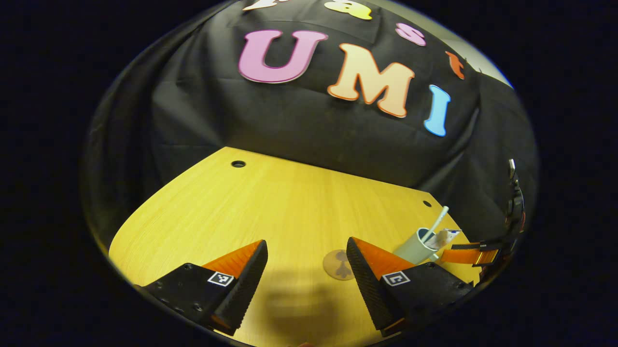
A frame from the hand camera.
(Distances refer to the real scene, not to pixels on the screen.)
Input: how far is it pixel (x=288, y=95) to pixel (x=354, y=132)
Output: Around 28.3 cm, point to point.
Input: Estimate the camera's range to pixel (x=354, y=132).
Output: It's roughly 54.5 cm from the lens.
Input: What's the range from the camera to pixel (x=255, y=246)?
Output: It's roughly 11.9 cm from the lens.
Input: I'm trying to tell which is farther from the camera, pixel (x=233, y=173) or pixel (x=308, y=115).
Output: It's pixel (x=308, y=115).
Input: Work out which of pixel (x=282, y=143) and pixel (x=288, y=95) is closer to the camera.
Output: Looks like pixel (x=288, y=95).
